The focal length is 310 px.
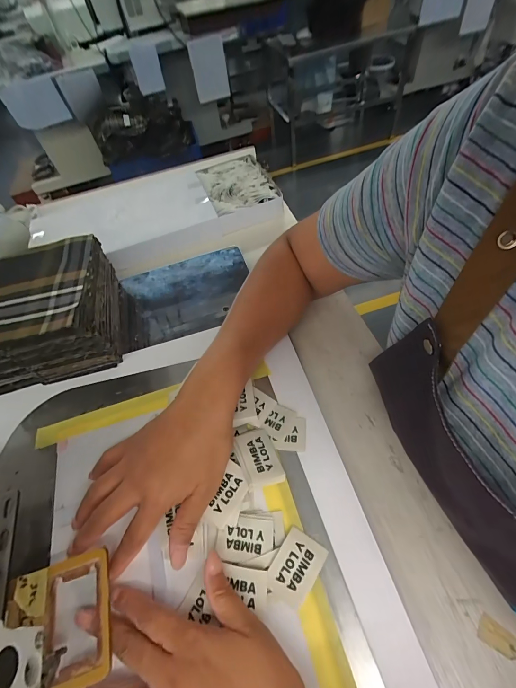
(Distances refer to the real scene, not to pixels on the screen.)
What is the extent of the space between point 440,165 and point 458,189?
24mm

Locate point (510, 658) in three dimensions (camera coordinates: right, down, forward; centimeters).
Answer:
(18.2, 22.8, 22.5)

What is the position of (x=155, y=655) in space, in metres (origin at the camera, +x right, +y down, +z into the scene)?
(-0.072, 0.217, 0.216)

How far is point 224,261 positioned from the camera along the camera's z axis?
1.544 ft

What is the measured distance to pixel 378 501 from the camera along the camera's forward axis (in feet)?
0.957

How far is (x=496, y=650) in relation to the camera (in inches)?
8.99

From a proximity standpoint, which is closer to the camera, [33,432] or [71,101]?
[33,432]

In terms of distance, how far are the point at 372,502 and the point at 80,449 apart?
0.302 m

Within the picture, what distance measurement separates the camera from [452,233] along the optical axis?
213 mm

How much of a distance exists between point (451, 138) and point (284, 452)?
0.279 meters

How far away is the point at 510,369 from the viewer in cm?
19.5

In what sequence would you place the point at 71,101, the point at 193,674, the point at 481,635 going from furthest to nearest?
the point at 71,101 > the point at 481,635 > the point at 193,674

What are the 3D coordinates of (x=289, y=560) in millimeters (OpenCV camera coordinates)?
(26, 176, 251)

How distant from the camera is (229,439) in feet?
0.892

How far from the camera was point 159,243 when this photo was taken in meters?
0.500

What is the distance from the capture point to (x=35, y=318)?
0.323m

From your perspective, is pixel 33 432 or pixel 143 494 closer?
pixel 143 494

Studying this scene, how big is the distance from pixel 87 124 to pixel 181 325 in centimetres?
204.4

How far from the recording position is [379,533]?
278 mm

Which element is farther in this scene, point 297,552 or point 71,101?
point 71,101

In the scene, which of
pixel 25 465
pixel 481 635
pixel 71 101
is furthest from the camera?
pixel 71 101

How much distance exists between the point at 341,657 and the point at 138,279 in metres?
0.467

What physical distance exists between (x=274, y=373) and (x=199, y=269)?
0.210 metres
